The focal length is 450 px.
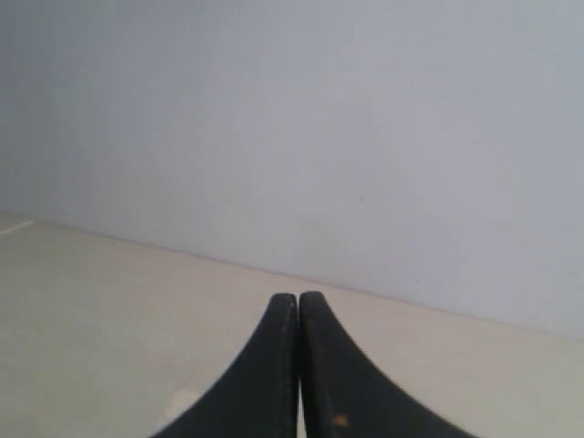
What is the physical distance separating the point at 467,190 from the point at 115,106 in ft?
1.910

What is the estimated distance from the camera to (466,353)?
0.583 meters

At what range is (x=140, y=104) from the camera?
75.3 cm

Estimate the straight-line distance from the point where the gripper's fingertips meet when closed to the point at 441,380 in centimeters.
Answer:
48.7

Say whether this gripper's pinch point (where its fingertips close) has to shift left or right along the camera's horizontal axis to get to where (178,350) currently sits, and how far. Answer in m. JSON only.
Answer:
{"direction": "left", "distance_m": 0.149}

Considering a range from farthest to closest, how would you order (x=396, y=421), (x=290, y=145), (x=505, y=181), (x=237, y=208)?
1. (x=237, y=208)
2. (x=290, y=145)
3. (x=505, y=181)
4. (x=396, y=421)

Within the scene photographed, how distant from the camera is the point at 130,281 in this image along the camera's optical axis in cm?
76.4

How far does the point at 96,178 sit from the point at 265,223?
36.3 cm

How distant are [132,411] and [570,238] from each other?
0.556 m

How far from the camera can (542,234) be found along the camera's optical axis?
1.884ft

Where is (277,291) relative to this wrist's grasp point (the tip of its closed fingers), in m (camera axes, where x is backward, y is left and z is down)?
(-0.606, 0.022, 0.112)

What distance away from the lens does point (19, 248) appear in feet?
2.893

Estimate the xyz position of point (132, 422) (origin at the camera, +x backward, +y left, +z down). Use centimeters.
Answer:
(-48.4, 16.8, 23.6)

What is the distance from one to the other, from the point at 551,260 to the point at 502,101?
0.712 ft

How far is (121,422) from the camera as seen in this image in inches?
19.05

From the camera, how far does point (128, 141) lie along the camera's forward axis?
798mm

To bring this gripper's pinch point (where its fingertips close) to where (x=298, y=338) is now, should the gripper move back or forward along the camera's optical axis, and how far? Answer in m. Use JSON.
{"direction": "back", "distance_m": 0.022}

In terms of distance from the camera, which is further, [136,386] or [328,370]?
[136,386]

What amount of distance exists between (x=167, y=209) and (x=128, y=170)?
10.1cm

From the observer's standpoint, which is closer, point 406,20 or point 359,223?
point 406,20

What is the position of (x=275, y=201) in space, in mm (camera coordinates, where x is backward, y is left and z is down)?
(-720, 25, -1)

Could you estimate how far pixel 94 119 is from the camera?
0.808 m

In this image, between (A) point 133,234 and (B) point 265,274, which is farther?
(A) point 133,234

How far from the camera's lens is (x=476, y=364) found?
563mm

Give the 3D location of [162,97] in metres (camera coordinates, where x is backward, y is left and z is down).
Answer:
(-0.728, 0.206, -0.168)

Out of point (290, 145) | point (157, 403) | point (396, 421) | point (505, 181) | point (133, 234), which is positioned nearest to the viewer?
point (396, 421)

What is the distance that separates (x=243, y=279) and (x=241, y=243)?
0.063 m
